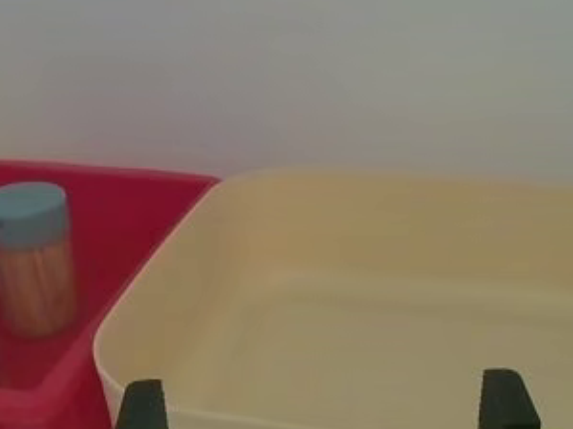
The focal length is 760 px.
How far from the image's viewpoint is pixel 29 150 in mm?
533

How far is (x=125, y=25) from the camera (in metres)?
0.481

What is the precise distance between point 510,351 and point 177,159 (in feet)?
0.814

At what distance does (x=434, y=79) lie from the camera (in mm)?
447

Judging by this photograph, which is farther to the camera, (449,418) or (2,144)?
(2,144)

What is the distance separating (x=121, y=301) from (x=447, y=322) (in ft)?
0.632

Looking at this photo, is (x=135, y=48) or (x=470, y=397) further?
(x=135, y=48)

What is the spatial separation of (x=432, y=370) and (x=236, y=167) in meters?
0.193

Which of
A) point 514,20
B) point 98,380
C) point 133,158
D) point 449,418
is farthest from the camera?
point 133,158

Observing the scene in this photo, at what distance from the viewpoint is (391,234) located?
1.432 feet

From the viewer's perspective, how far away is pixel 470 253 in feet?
1.418

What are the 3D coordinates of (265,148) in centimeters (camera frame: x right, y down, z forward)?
(-1.4, -4.3, 49.1)

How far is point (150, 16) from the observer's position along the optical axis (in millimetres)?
475

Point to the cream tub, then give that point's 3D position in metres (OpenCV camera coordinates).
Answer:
(537, 324), at (0.137, 0.060, 0.411)

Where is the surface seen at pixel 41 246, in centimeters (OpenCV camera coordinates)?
(-12.6, 1.6, 38.6)

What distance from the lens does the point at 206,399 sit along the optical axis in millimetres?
367

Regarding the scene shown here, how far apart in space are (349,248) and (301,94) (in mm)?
102

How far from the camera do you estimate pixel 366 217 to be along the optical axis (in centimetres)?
43.6
